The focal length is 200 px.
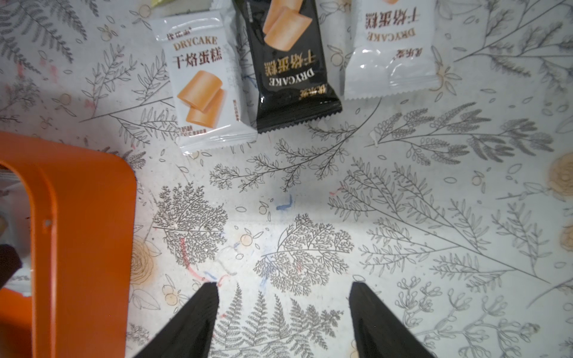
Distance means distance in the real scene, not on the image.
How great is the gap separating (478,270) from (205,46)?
0.23 m

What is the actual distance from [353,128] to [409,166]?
0.149 feet

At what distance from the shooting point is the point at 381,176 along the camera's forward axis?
5.49 inches

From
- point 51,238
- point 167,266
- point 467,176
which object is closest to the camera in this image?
point 51,238

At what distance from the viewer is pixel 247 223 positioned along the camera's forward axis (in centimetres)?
15.1

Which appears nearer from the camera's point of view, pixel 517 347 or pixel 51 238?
pixel 51 238

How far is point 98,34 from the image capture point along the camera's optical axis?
14.5 centimetres

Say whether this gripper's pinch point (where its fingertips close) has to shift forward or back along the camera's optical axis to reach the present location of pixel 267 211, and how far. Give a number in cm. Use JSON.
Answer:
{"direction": "forward", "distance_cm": 5.4}

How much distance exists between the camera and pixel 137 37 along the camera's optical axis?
143 millimetres

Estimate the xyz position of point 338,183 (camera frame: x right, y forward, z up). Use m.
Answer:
(0.039, 0.142, -0.003)

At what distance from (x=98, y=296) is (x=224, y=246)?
89 millimetres

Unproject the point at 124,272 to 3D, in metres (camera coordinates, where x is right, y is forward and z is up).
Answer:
(-0.126, 0.158, -0.069)

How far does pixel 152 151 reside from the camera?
152mm

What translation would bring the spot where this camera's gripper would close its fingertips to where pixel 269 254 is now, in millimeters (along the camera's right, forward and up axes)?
(-11, 58, -3)

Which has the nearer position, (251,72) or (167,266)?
(251,72)

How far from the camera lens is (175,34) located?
0.13m

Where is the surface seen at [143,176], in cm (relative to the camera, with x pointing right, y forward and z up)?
(-10.8, 15.5, 0.2)

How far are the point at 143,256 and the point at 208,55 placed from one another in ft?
0.49

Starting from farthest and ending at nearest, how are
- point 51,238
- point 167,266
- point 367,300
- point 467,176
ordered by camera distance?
point 167,266, point 467,176, point 51,238, point 367,300

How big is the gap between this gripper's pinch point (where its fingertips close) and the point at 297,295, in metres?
0.07

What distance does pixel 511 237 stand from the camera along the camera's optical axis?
13.6cm

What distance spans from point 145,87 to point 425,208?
0.21m

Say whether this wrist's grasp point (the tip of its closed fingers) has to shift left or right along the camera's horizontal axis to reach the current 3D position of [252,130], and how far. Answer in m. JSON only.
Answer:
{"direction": "left", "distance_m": 0.021}

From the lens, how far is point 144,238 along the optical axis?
161 millimetres

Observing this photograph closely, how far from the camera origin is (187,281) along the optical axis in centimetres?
16.2

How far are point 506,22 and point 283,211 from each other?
179mm

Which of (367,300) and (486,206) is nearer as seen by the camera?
(367,300)
